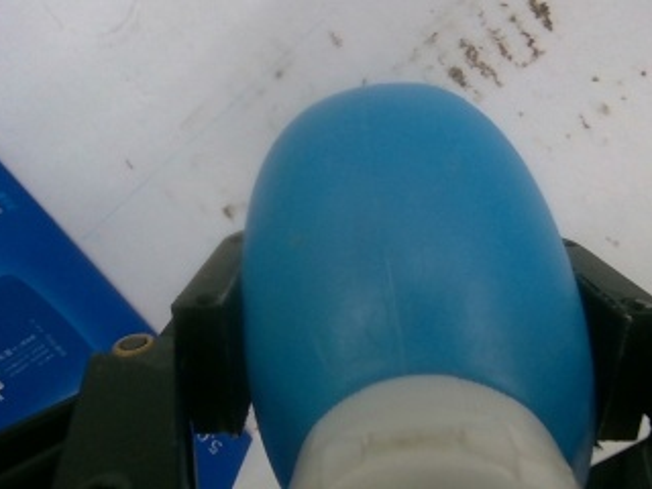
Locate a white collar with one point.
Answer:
[430,437]

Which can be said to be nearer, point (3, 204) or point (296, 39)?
point (296, 39)

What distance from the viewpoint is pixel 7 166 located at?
0.819 feet

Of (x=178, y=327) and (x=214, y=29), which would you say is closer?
(x=178, y=327)

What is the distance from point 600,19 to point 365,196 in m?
0.19

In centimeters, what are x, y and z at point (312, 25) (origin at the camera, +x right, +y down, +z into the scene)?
(-0.6, -10.3, 20.9)

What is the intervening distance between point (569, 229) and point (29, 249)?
27.5 cm

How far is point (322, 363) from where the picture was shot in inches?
2.65

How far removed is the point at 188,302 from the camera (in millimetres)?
75

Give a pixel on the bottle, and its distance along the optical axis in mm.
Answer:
(410,233), 71 mm

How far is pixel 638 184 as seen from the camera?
0.693 feet

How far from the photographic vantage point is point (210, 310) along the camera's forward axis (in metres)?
0.07

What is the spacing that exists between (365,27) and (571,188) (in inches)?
5.08

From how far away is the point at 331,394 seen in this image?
6.6cm

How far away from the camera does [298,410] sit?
0.225 feet

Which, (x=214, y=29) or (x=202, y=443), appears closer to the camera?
(x=214, y=29)

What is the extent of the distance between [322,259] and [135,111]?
0.20 metres

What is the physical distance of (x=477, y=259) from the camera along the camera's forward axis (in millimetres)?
69

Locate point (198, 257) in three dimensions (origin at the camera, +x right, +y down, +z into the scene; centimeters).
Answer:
(-7.0, 0.7, 25.1)
